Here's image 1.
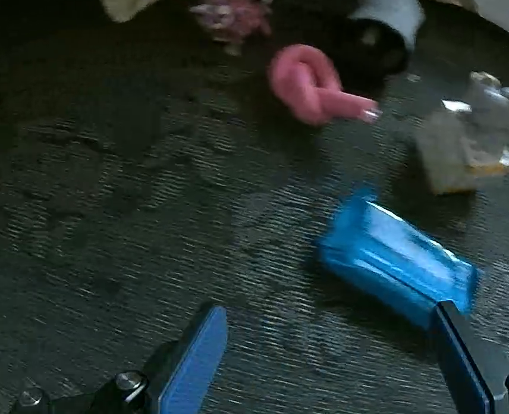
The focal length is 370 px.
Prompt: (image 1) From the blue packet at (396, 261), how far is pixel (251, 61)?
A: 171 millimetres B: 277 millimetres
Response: A

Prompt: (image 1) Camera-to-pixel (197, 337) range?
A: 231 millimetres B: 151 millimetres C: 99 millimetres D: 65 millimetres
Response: C

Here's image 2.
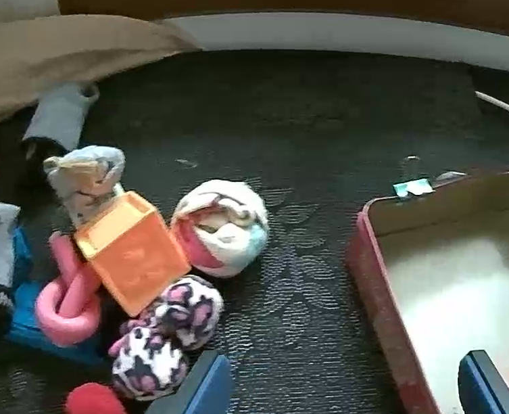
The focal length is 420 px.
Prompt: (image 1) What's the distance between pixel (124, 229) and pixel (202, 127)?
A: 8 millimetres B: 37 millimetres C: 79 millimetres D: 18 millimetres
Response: C

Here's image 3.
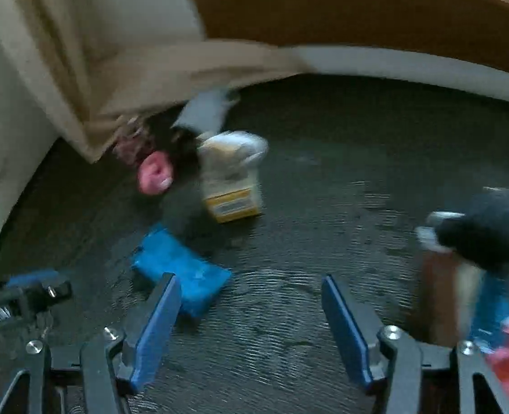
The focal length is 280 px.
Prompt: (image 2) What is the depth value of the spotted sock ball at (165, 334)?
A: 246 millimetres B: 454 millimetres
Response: A

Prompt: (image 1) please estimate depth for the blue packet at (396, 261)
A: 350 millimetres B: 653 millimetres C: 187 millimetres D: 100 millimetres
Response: C

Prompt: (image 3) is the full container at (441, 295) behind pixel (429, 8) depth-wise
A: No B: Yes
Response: A

